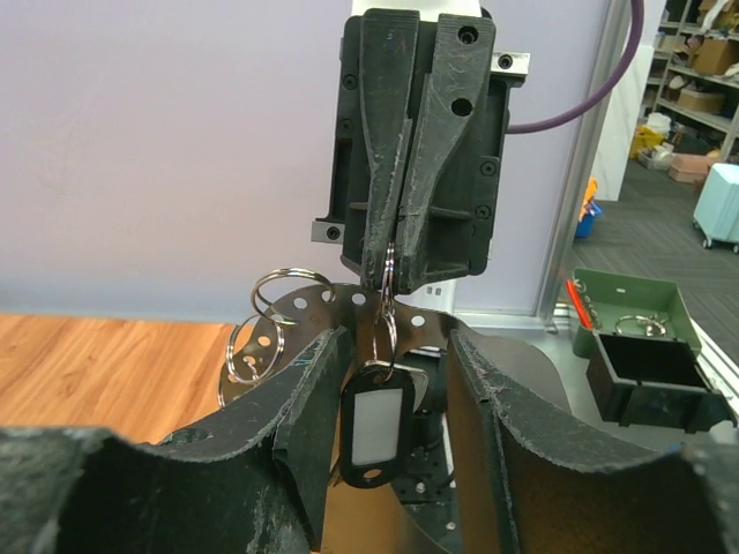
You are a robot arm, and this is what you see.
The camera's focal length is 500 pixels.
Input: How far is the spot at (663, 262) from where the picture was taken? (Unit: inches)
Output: 117.6 inches
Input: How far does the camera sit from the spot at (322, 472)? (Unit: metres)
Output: 0.109 metres
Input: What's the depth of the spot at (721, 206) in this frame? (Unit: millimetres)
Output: 3138 millimetres
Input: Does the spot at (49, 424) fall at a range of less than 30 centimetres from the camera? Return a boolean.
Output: false
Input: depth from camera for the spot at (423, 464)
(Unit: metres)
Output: 0.598 metres
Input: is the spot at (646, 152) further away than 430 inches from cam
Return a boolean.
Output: false
